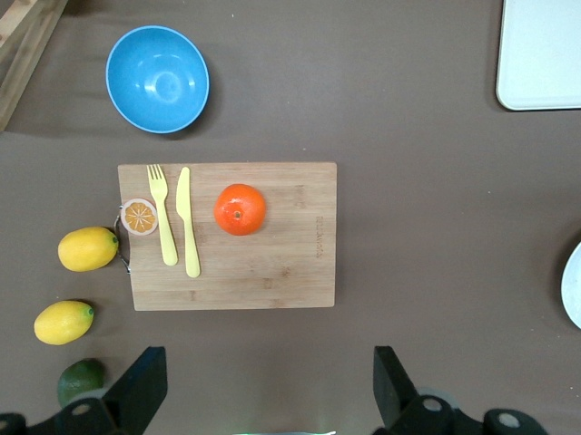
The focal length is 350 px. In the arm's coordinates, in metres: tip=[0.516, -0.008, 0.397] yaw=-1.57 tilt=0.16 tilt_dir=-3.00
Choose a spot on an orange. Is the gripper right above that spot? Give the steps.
Orange: pixel (241, 206)
Where the gripper would land: (280, 199)
Gap right in the picture ≈ -0.055 m
Gap up in the picture ≈ 0.002 m
Picture right, in the arm's axes = (cos(yaw), sin(yaw)) = (cos(-1.57), sin(-1.57)) = (0.001, -1.000)
Picture up, in the arm's axes = (-sin(yaw), cos(yaw)) = (1.000, 0.001)
Move = gap right × picture right + gap up × picture up = -0.055 × (0.001, -1.000) + 0.002 × (1.000, 0.001) = (0.002, 0.055) m
Target = tip + move = (0.516, -0.008) + (0.002, 0.055) = (0.518, 0.047) m
Length of the move = √(0.002² + 0.055²) = 0.055 m
Lined up (within 0.02 m)? 0.055 ≥ 0.02, so no
